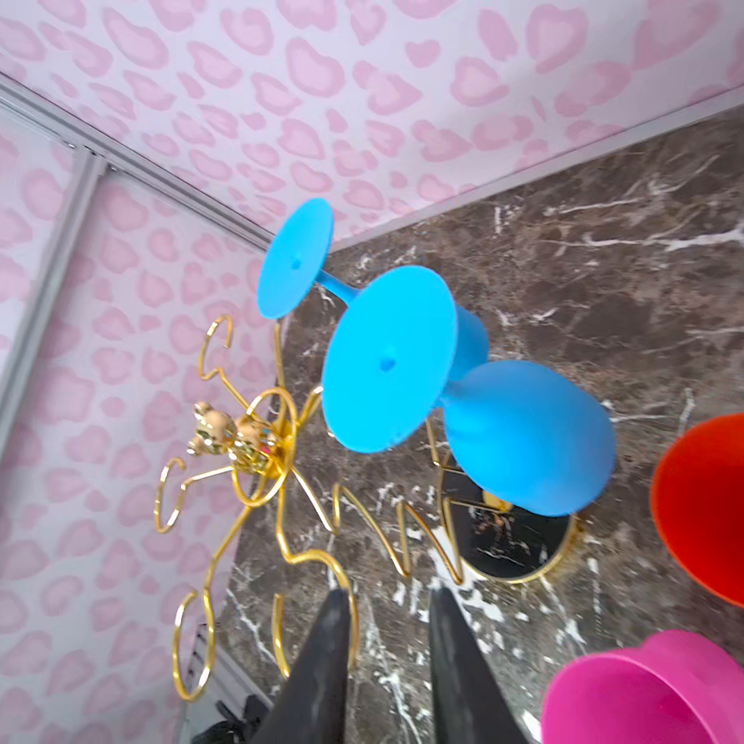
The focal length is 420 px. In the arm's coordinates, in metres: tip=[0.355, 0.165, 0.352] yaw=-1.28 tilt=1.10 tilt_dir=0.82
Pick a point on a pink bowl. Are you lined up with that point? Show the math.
Pink bowl: at (635, 704)
Spot straight below the gripper: (692, 577)
Gap right in the image ≈ -0.040 m
Gap up in the image ≈ -0.071 m
Image right, in the arm's axes = (cos(yaw), sin(yaw)) = (cos(-1.28), sin(-1.28)) = (0.287, -0.958)
Image up, in the arm's axes = (-sin(yaw), cos(yaw)) = (0.958, 0.287)
Move = gap right · image right + gap up · image up = -0.040 · (0.287, -0.958) + (-0.071) · (0.958, 0.287) = (-0.079, 0.018) m
Goal = tip + move = (0.355, 0.165) + (-0.079, 0.018) = (0.276, 0.183) m
Length of the move = √((-0.079)² + 0.018²) = 0.081 m
Lined up (within 0.02 m)? 0.081 ≥ 0.02, so no
